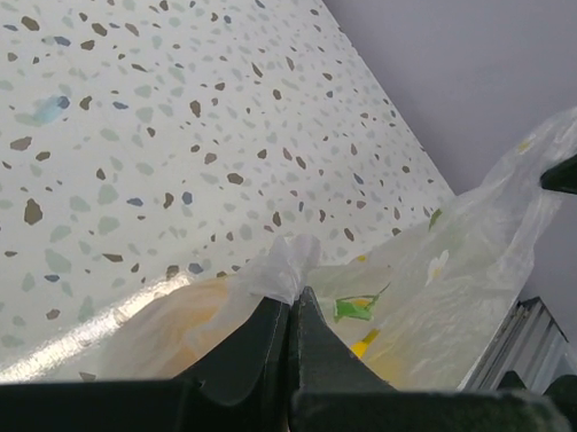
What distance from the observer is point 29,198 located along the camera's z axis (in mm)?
415

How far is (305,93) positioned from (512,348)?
0.528 m

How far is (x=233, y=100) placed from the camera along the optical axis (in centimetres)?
60.4

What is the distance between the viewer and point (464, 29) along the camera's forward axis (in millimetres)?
729

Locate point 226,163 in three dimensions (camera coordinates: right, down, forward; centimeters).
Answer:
(-7.5, -6.4, 55.3)

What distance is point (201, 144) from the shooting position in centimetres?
54.4

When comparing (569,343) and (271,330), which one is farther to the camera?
(569,343)

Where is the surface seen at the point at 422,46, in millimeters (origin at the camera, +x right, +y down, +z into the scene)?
(240, -304, 785)

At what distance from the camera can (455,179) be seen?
0.828 metres

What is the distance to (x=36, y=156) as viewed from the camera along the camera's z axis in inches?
17.12

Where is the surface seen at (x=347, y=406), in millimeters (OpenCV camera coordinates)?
(4, 14, 33)

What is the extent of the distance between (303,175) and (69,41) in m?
0.315

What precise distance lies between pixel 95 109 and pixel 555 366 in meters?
0.807

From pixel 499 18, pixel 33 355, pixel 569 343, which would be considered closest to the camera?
pixel 33 355

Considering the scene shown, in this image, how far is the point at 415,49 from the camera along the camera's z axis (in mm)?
795

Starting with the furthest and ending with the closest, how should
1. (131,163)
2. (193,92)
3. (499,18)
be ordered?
(499,18) → (193,92) → (131,163)

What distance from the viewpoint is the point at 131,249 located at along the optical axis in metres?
0.445

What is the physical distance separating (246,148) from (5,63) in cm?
26.5

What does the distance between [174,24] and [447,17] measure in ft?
1.475

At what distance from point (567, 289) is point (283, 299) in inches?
32.13

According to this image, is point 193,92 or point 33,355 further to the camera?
point 193,92

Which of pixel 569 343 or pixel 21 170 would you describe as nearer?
pixel 21 170

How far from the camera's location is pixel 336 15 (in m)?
0.877
